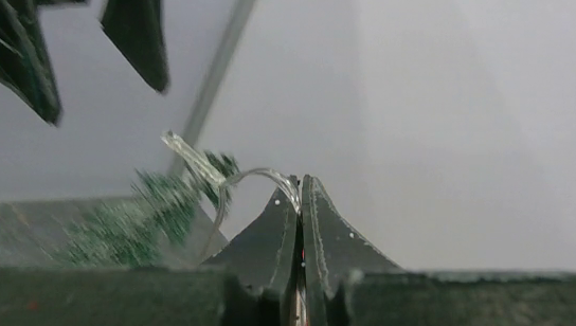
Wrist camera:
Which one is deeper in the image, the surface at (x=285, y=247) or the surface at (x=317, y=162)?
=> the surface at (x=317, y=162)
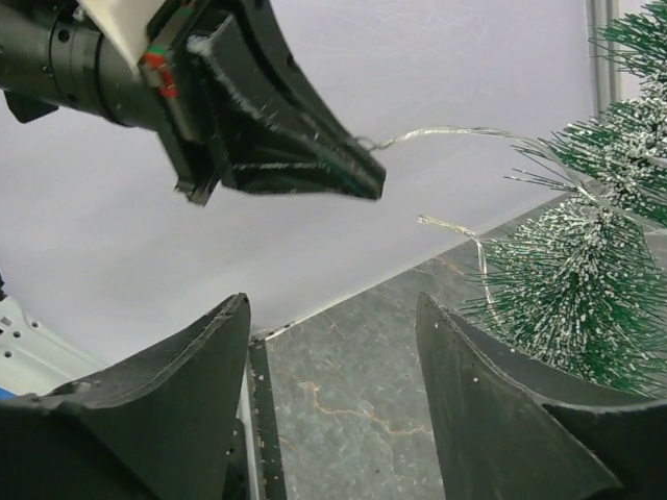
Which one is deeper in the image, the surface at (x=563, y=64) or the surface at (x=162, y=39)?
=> the surface at (x=563, y=64)
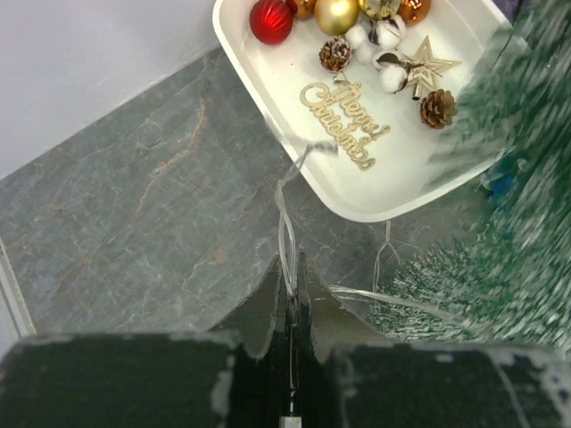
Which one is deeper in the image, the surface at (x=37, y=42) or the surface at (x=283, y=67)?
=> the surface at (x=283, y=67)
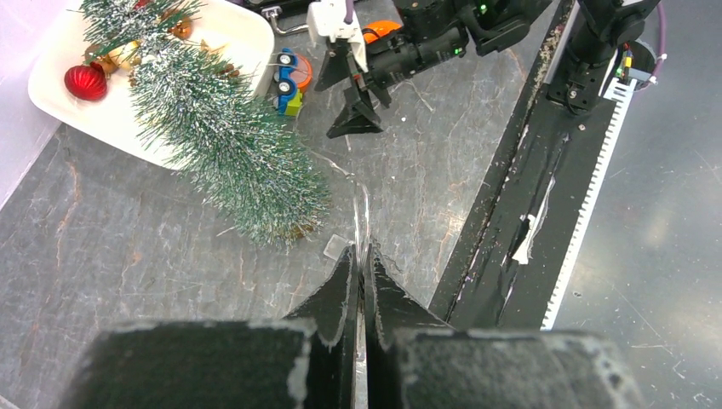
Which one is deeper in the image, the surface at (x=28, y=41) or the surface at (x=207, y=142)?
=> the surface at (x=28, y=41)
